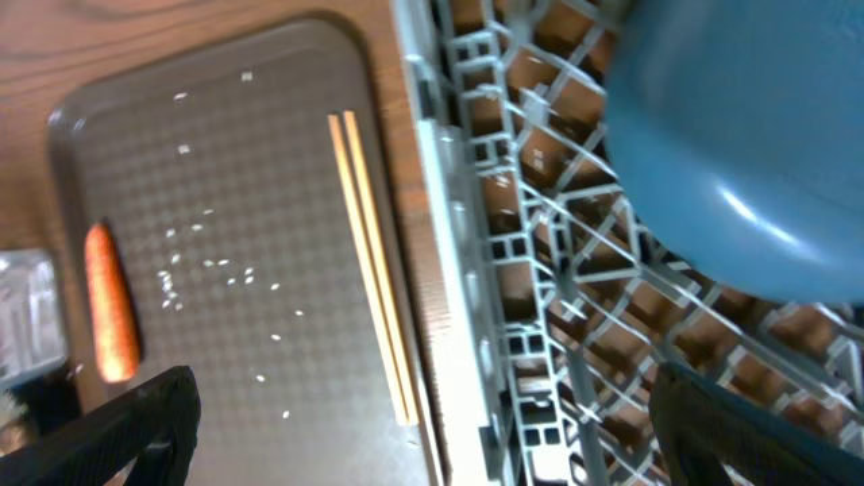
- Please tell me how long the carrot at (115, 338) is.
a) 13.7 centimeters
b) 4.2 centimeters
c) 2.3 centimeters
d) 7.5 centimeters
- a
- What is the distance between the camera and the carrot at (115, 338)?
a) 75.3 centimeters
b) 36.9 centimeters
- b
